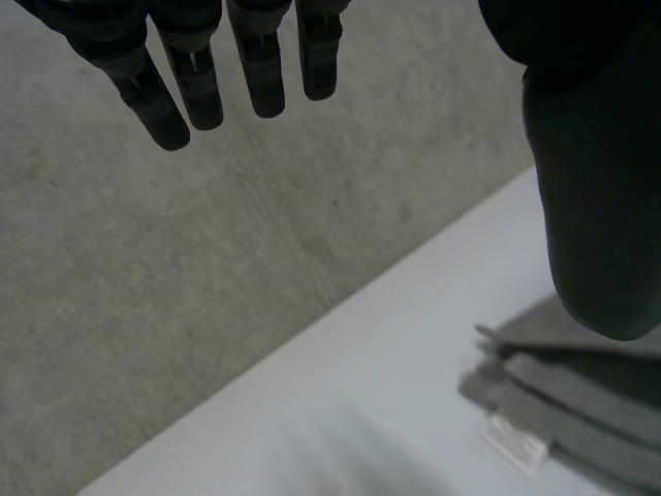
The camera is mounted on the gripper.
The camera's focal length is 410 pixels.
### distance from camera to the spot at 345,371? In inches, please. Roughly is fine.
19in

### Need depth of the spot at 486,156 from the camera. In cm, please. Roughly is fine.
81cm

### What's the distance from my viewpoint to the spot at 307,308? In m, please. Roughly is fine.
0.68m

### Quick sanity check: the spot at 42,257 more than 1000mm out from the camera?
no

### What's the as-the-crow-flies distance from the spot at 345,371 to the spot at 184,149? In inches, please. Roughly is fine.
16in

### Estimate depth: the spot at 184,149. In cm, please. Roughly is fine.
60cm

